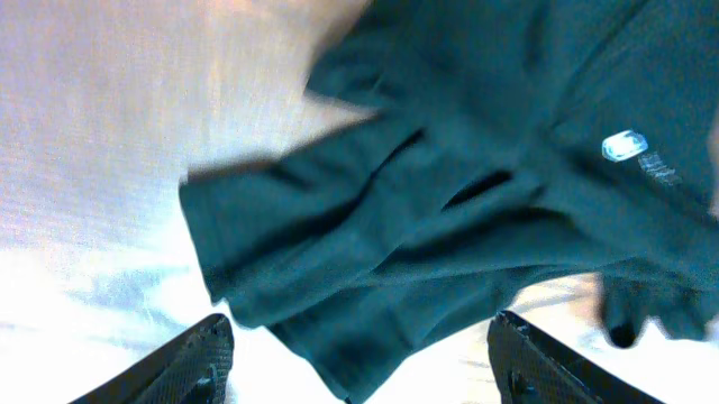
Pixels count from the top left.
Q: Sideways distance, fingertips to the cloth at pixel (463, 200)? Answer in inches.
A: right 3.0
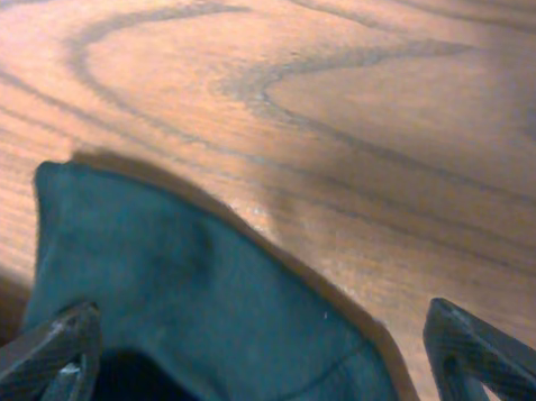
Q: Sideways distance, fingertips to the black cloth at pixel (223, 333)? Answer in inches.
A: left 0.7
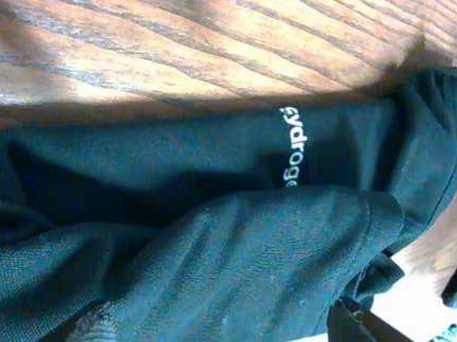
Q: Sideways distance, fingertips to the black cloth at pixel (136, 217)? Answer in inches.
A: left 1.6
